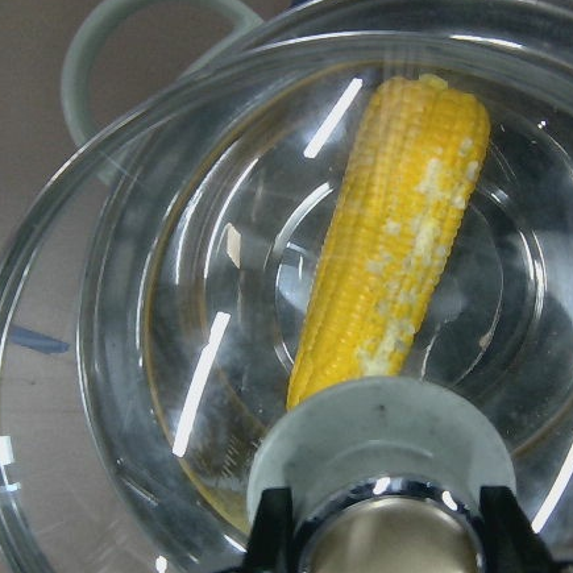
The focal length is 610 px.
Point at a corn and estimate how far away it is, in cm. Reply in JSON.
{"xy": [418, 154], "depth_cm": 22.8}
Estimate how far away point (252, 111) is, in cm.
19.3
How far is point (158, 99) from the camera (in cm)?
16.8
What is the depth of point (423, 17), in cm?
18.4
